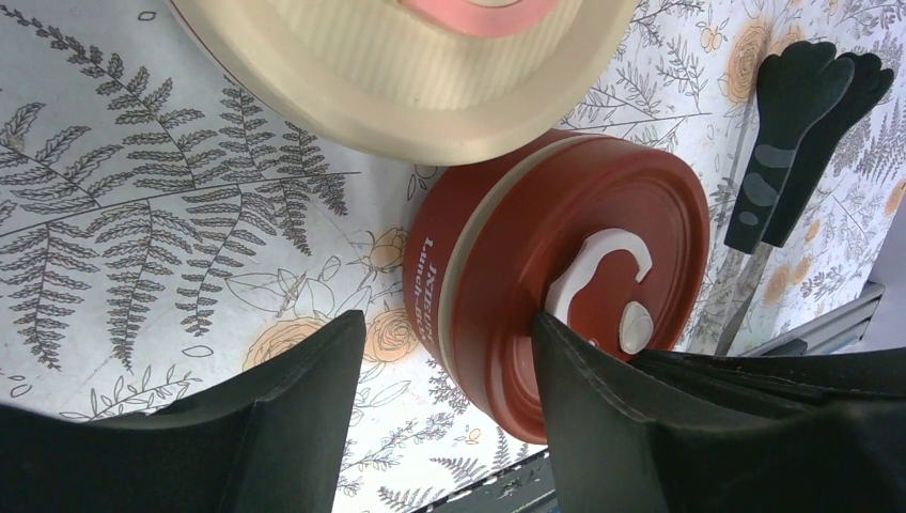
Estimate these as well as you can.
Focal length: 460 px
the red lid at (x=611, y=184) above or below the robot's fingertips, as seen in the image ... above
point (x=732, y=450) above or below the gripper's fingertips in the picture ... below
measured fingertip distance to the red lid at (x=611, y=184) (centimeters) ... 6.6
